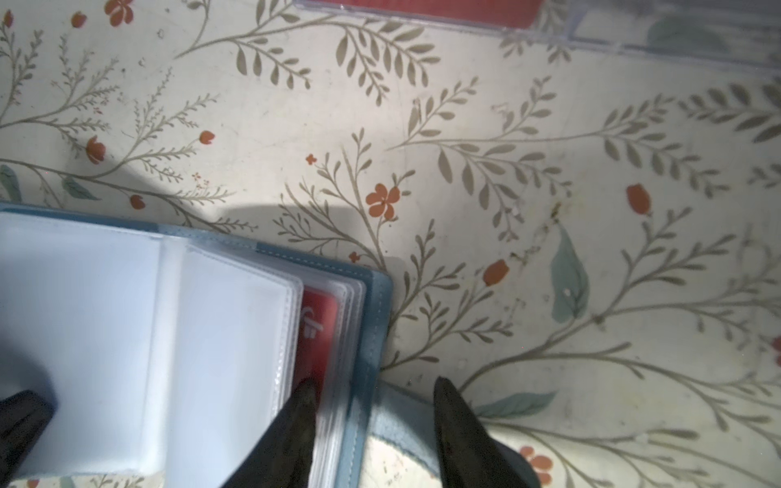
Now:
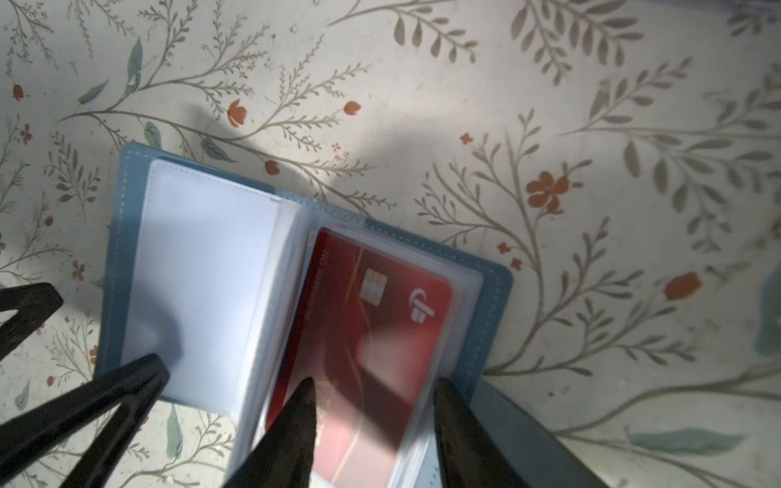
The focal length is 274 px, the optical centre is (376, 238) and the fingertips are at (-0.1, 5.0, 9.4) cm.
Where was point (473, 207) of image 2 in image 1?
[324, 222]
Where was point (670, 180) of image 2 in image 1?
[475, 182]
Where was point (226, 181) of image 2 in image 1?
[90, 225]
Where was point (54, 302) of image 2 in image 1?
out of view
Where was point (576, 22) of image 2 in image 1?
[387, 49]
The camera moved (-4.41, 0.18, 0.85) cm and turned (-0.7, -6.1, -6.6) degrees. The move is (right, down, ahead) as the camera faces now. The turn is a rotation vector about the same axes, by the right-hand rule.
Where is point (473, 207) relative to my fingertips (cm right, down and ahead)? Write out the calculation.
Same point in image 1: (324, 222)
Lens distortion: small
Corrected for the turn = (324, 222) rotated by (0.7, 6.1, 6.6) degrees = (356, 215)
Shift in x = 356 − 473 = -117 px
Pixels from centre = 356 − 376 = -20 px
Depth = (focal length × move right − pixels from centre × move ahead) ÷ shift = (274 × (-4.41) − (-20) × 0.85) ÷ (-117) = (-1208.34 − (-17)) ÷ (-117) = -1191.34 ÷ (-117) = 10.2 cm
Right of the camera = (x − centre x) × depth ÷ focal length = (473 − 376) × 10.2 ÷ 274 = 3.6 cm
Down from the camera = (y − centre y) × depth ÷ focal length = (207 − 238) × 10.2 ÷ 274 = -1.2 cm
Offset = (right, down, depth) − fingertips = (3.6, -1.2, 10.2) − (-0.1, 5.0, 9.4) = (3.7, -6.2, 0.8) cm
Would closing now pinch that exact spot? no
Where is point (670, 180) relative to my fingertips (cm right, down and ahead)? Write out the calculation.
Same point in image 1: (475, 182)
Lens distortion: small
Corrected for the turn = (475, 182) rotated by (0.7, 6.1, 6.6) degrees = (516, 190)
Shift in x = 516 − 670 = -154 px
Pixels from centre = 516 − 376 = 140 px
Depth = (focal length × move right − pixels from centre × move ahead) ÷ shift = (274 × (-4.41) − 140 × 0.85) ÷ (-154) = (-1208.34 − 119) ÷ (-154) = -1327.34 ÷ (-154) = 8.6 cm
Right of the camera = (x − centre x) × depth ÷ focal length = (670 − 376) × 8.6 ÷ 274 = 9.2 cm
Down from the camera = (y − centre y) × depth ÷ focal length = (180 − 238) × 8.6 ÷ 274 = -1.8 cm
Offset = (right, down, depth) − fingertips = (9.2, -1.8, 8.6) − (-0.1, 5.0, 9.4) = (9.3, -6.8, -0.8) cm
Would closing now pinch that exact spot? no
